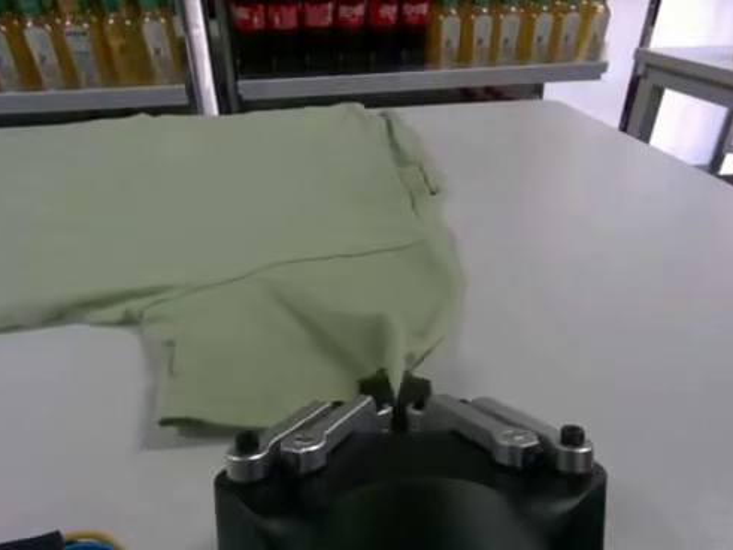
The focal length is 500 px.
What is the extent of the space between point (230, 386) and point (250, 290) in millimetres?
64

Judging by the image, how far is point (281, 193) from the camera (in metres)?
0.42

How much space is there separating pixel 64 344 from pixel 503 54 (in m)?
1.15

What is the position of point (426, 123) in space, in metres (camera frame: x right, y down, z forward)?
(0.069, -0.175, 0.571)

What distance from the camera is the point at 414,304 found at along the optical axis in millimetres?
285

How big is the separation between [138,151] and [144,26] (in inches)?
26.10

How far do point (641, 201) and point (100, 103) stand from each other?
104.5 cm

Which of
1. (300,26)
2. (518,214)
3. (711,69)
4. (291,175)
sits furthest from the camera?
(300,26)

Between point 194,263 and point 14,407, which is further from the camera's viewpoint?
point 194,263

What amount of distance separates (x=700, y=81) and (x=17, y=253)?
1092mm

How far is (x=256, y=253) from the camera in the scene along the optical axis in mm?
335

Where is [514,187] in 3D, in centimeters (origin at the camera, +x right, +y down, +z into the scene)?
(12.7, -7.5, 42.1)

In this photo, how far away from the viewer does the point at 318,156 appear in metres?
0.48

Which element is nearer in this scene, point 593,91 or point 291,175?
point 291,175

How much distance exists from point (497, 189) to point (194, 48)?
74.8 centimetres

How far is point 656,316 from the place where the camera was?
0.27m

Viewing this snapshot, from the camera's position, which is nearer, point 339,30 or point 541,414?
point 541,414

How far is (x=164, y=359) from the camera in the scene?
0.835 ft

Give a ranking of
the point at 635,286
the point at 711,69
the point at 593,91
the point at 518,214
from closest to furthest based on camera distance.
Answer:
the point at 635,286, the point at 518,214, the point at 711,69, the point at 593,91

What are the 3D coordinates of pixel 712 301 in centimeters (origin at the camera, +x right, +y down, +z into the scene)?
(20.4, 1.5, 28.2)

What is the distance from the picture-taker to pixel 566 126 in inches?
22.01

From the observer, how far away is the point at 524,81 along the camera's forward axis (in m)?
1.17

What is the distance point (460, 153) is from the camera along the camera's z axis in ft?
1.62
